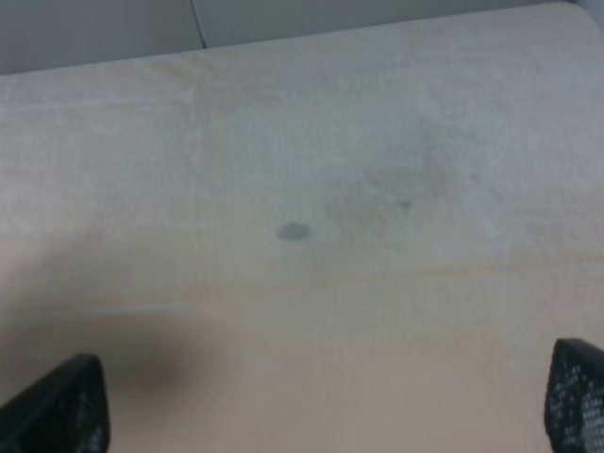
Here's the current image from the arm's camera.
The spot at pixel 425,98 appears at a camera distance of 56.8 centimeters.
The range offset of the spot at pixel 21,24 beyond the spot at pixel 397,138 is 10.1 centimeters.
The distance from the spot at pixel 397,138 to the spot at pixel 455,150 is 5.3 centimeters.
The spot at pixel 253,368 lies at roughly 39.2 centimeters from the camera.
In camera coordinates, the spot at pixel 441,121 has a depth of 54.3 centimeters.
